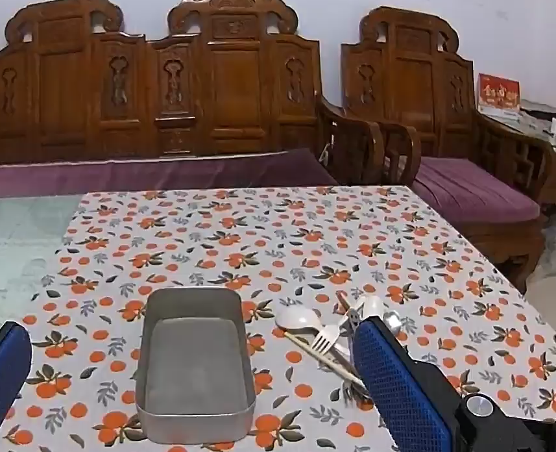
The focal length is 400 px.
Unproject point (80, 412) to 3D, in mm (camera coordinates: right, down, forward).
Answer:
(-209, 213, 371)

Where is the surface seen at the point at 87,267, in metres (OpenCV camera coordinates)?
(-0.318, 0.074, 0.618)

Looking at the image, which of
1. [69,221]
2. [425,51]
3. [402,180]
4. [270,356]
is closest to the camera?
[270,356]

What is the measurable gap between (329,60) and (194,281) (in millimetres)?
1308

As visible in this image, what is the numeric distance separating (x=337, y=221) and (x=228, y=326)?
398 mm

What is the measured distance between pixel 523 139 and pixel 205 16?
1380 millimetres

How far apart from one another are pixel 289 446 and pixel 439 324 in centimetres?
31.1

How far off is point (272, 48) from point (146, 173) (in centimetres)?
71.7

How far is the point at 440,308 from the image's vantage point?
1.977ft

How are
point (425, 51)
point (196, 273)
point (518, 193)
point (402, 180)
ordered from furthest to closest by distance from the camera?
point (425, 51)
point (518, 193)
point (402, 180)
point (196, 273)

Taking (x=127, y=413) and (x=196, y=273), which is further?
(x=196, y=273)

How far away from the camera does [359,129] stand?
3.924ft

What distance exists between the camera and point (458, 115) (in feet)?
5.59

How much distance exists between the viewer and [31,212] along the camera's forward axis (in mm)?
780

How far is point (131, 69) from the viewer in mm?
1399

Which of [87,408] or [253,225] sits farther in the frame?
[253,225]

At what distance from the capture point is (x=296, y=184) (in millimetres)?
1297

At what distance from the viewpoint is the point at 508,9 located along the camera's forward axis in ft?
5.31

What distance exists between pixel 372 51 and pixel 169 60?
2.810 ft

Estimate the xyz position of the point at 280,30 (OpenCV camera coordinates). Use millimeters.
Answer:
(39, -782, 1485)

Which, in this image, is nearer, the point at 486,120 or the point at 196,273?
the point at 196,273

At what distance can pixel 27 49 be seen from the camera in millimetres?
1276

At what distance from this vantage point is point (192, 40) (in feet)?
4.67
